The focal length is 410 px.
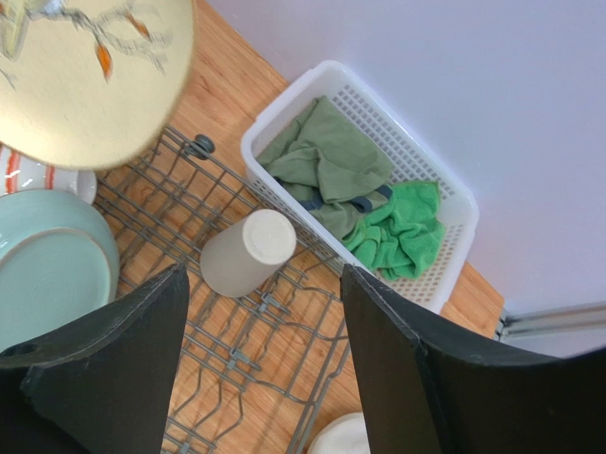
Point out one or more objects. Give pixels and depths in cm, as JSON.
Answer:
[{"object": "tall beige cup", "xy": [243, 250], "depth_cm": 41.2}]

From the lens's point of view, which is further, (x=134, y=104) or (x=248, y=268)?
(x=248, y=268)

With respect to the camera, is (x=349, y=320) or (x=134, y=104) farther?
(x=134, y=104)

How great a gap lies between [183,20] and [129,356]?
214mm

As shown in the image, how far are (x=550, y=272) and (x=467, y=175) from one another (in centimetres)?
22.2

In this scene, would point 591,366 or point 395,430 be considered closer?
point 591,366

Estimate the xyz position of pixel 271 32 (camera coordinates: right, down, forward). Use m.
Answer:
(-0.053, -0.319, 0.662)

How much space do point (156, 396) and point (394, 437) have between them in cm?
6.0

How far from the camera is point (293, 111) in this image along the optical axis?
0.598 meters

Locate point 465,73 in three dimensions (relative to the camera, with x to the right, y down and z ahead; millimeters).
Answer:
(214, -204, 557)

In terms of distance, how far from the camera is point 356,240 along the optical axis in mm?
581

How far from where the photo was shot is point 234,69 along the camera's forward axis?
663 mm

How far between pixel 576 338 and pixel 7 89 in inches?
33.18

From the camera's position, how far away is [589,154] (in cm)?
55.3

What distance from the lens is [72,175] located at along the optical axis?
384mm

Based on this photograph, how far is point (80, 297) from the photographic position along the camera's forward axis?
1.257 ft

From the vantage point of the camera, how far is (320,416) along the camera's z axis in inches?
21.28

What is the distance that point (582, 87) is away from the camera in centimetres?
50.4
